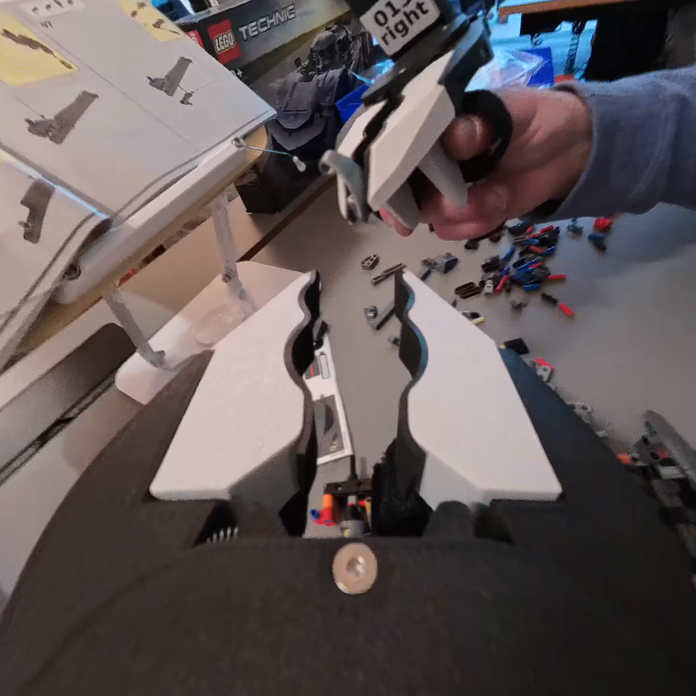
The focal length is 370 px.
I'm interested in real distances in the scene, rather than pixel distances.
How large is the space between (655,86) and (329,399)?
0.343 m

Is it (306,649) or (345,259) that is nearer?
(306,649)

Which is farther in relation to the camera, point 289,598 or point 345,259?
point 345,259

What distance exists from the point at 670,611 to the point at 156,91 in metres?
0.443

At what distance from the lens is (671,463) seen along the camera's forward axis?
235mm

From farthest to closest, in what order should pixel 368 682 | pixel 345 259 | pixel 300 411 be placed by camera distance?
pixel 345 259
pixel 300 411
pixel 368 682

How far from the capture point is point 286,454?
2.80 inches

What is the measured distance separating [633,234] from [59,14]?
0.592 meters

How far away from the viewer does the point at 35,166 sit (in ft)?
0.831

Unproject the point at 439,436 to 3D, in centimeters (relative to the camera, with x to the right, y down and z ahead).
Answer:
(1.8, 1.7, 7.3)

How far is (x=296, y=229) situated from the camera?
55.4 cm

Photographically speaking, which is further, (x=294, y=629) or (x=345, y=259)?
(x=345, y=259)

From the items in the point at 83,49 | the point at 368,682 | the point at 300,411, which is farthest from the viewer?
the point at 83,49

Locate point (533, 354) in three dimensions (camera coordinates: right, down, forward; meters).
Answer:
(0.165, 0.004, 0.323)

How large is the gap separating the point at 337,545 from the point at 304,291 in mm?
79

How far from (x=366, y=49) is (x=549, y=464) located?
0.820m

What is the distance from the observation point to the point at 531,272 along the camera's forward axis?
0.376 m

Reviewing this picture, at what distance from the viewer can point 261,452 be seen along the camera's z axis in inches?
2.79

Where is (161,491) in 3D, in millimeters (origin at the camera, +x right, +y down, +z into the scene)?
(-31, 24, 66)

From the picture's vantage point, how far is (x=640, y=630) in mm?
50

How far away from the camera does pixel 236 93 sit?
1.232 ft

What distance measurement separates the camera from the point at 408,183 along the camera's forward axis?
210 millimetres

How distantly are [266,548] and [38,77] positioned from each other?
15.52 inches
